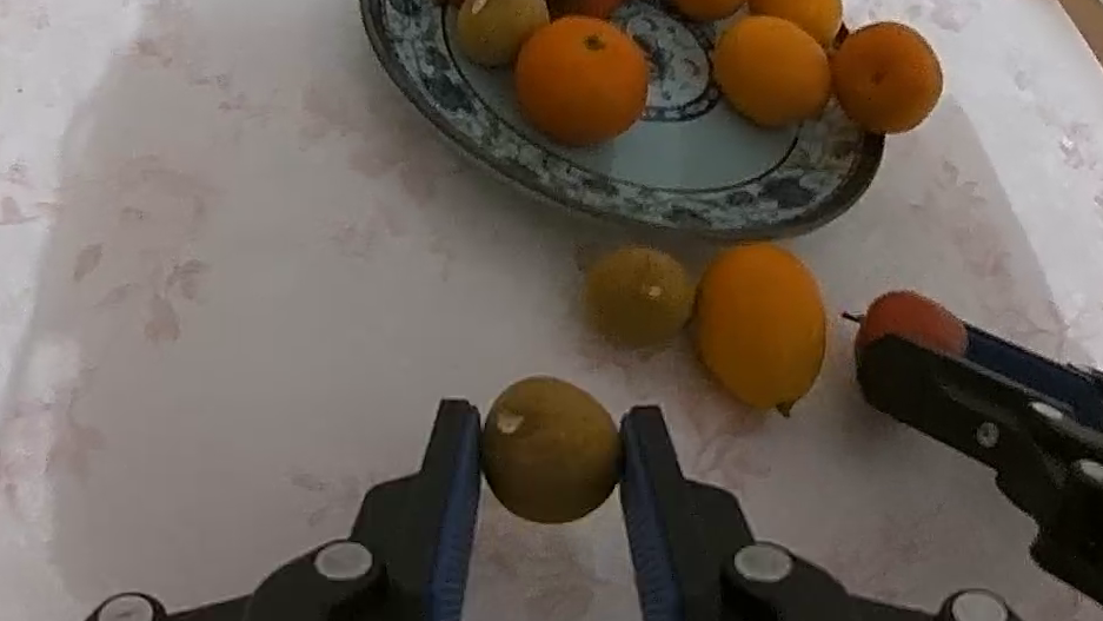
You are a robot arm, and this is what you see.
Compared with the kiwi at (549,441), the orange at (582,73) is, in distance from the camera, farther.
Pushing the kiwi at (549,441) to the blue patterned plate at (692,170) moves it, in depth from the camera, farther
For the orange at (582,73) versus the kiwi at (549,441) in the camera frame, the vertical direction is up.
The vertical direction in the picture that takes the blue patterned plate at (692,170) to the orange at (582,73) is up.
